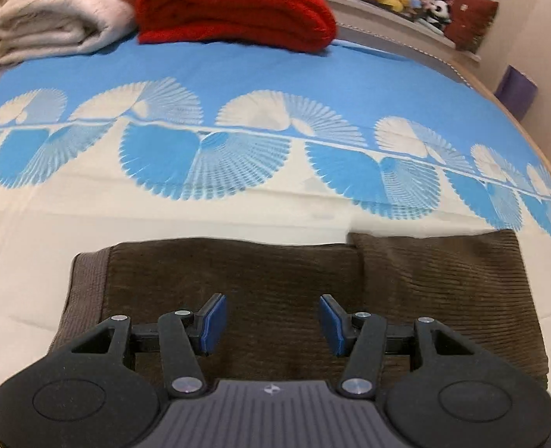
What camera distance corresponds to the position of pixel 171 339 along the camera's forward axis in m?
0.08

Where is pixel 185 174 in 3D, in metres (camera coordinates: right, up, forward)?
(-0.125, 0.069, 0.389)

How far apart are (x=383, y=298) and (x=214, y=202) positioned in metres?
0.23

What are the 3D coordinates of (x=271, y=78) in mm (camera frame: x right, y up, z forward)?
(-9, 335, 612)

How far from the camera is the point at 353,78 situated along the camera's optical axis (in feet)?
2.34

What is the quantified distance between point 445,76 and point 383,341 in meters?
1.33

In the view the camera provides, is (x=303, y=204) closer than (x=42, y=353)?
No

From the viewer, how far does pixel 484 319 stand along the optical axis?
274 millimetres

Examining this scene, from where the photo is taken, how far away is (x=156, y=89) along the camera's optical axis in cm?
51.2

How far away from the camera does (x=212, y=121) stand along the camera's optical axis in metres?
0.47

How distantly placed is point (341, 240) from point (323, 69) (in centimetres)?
55.9

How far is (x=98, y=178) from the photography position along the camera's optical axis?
1.168 ft

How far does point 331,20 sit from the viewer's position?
68.9cm

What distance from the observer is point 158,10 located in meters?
0.58

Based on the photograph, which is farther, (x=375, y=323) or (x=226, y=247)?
(x=226, y=247)

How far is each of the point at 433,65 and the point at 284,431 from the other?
1.47 m

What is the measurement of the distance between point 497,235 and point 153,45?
36.10 inches

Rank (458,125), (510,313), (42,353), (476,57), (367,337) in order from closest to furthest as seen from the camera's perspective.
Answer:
1. (367,337)
2. (42,353)
3. (510,313)
4. (458,125)
5. (476,57)

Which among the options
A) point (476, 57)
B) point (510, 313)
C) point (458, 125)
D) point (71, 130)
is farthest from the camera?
point (476, 57)

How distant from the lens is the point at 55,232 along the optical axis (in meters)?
0.29

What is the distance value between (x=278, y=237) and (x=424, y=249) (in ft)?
0.58

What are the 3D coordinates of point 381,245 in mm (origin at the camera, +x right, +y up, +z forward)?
(121, -24, 317)

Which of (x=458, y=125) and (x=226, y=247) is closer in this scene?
(x=226, y=247)
